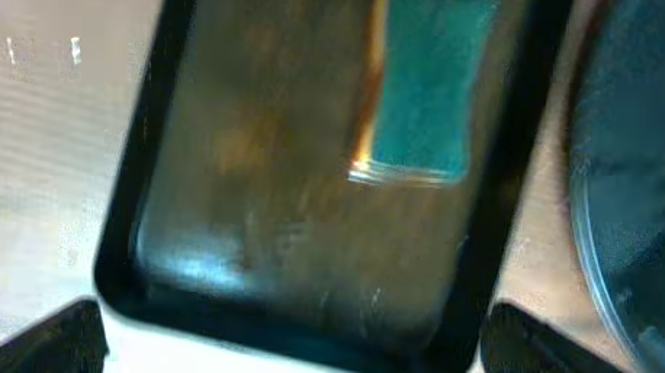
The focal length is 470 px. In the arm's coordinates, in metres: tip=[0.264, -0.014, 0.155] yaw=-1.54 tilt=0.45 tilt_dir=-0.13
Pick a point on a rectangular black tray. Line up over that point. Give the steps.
Rectangular black tray: pixel (192, 311)
Where the gripper would land: (269, 219)
Offset right in the image ≈ -0.042 m
Offset up in the image ≈ -0.049 m
Image right, in the arm's axes = (cos(yaw), sin(yaw)) = (cos(-1.54), sin(-1.54)) = (0.031, -1.000)
Image up, in the arm's axes = (-sin(yaw), cos(yaw)) = (1.000, 0.031)
Move = offset right × image right + offset up × image up = -0.042 × (0.031, -1.000) + (-0.049) × (1.000, 0.031) = (-0.050, 0.040) m
New position = tip + move = (0.264, -0.014) + (-0.050, 0.040) = (0.214, 0.026) m
Length of the move = √((-0.050)² + 0.040²) = 0.064 m
Lined up before the move (within 0.02 m)? 0.064 ≥ 0.02, so no
